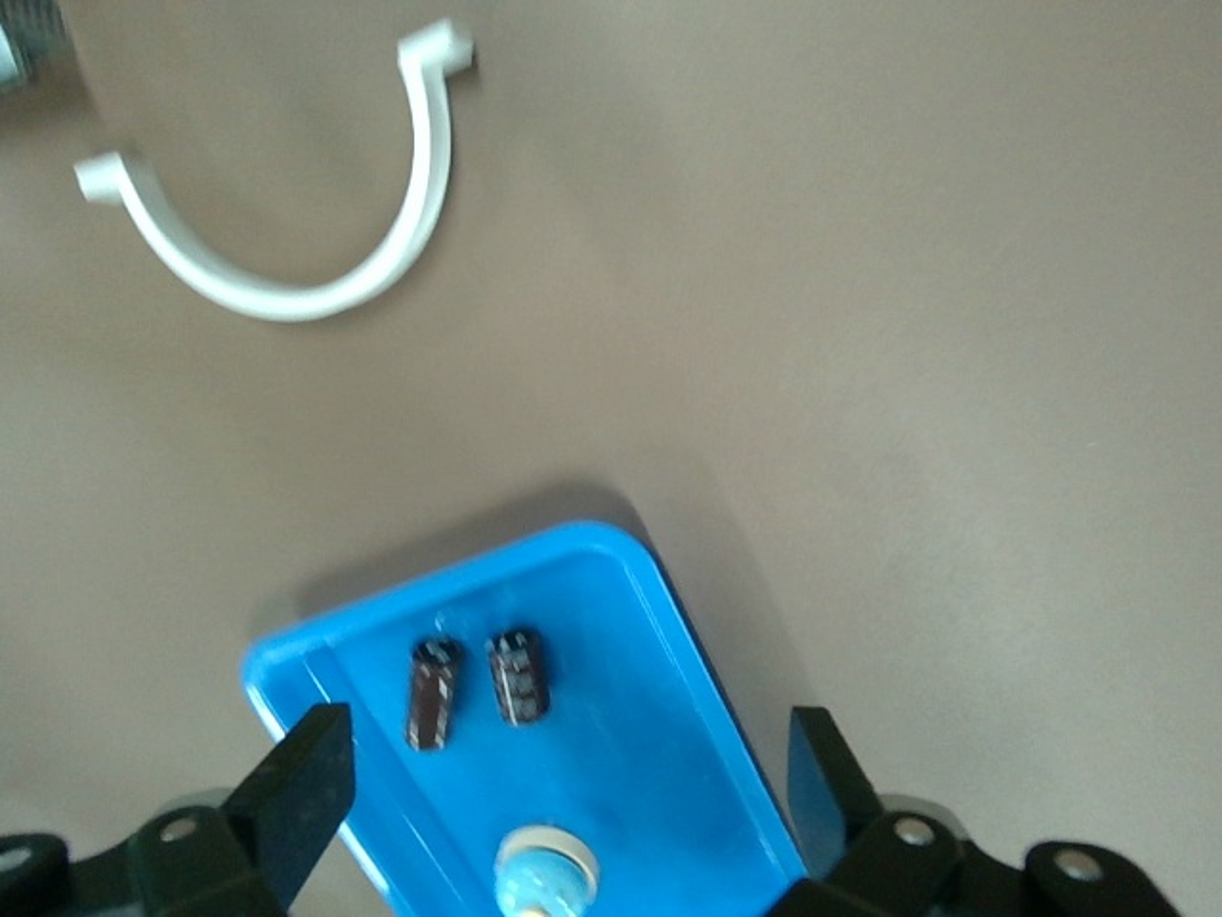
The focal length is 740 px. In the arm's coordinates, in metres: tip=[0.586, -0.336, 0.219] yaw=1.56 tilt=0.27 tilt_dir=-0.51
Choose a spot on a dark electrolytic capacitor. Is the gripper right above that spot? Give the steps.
Dark electrolytic capacitor: at (516, 654)
Where the gripper would land: (654, 447)
Error right in the image ≈ -0.072 m
Error up in the image ≈ -0.109 m
Image right, in the arm's axes = (cos(yaw), sin(yaw)) = (cos(1.56), sin(1.56)) = (0.011, 1.000)
Image up, in the arm's axes = (-sin(yaw), cos(yaw)) = (-1.000, 0.011)
Move = error right * image right + error up * image up = -0.072 * (0.011, 1.000) + (-0.109) * (-1.000, 0.011) = (0.108, -0.073) m
New position = tip + move = (0.586, -0.336) + (0.108, -0.073) = (0.694, -0.409) m
Distance to move = sqrt(0.108^2 + (-0.073)^2) = 0.130 m
Lined up (within 0.02 m)? 0.130 >= 0.02, so no
